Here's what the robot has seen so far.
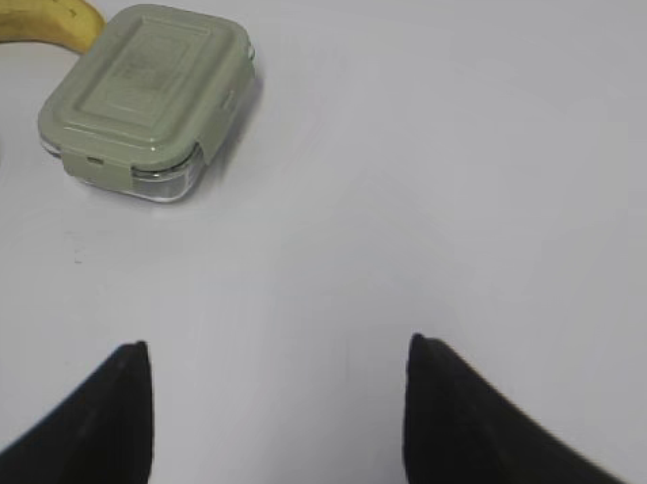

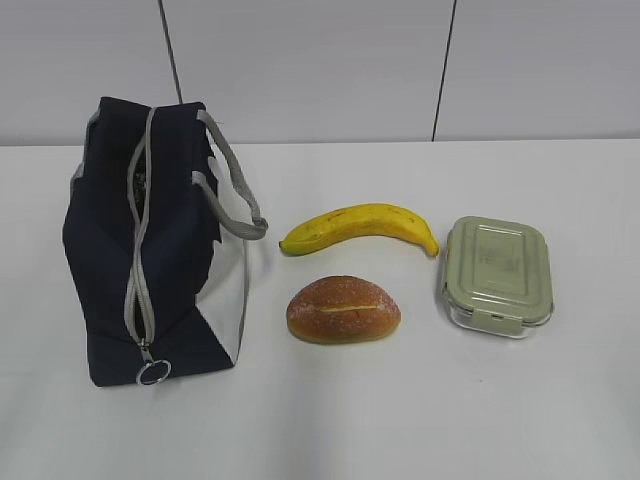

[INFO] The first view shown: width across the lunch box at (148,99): 10.8 centimetres
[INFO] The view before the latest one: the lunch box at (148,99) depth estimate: 40.4 centimetres
